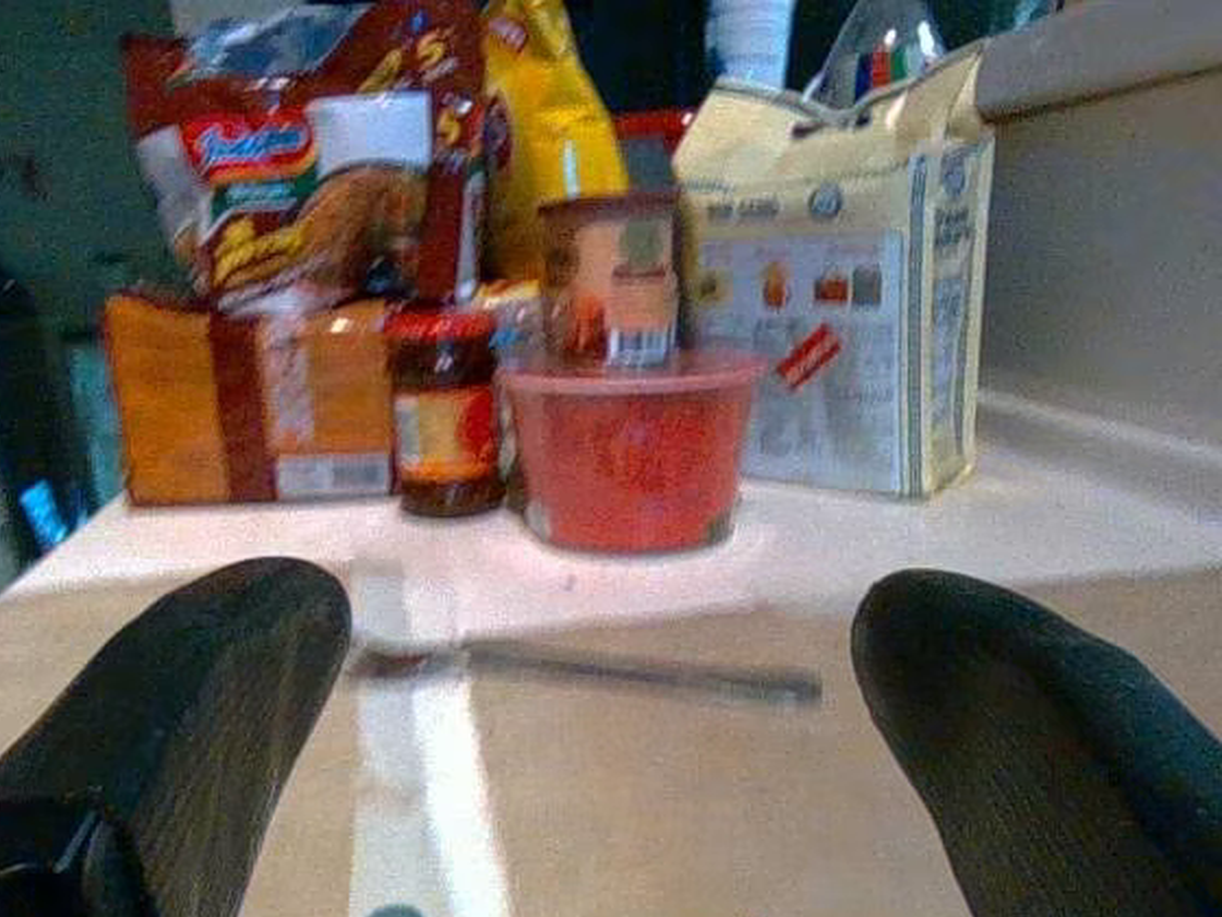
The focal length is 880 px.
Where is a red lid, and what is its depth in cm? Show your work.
Location: (415, 326)
Edges: (385, 324), (496, 324)
Size in the image = 496 − 385 = 111 px
Real size ≈ 5.8 cm
Distance = focal length × real size ÷ size in the image = 880 × 5.8 ÷ 111 = 46.0 cm
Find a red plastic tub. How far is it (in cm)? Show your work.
Location: (633, 457)
Edges: (524, 466), (740, 450)
Size in the image = √((740 − 524)² + (466 − 450)²) = 217 px
Real size ≈ 9.7 cm
Distance = focal length × real size ÷ size in the image = 880 × 9.7 ÷ 217 = 39.3 cm
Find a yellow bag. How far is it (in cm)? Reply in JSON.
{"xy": [550, 136], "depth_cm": 47.7}
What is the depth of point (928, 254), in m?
0.409
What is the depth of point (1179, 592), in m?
0.325
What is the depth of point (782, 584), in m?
0.357
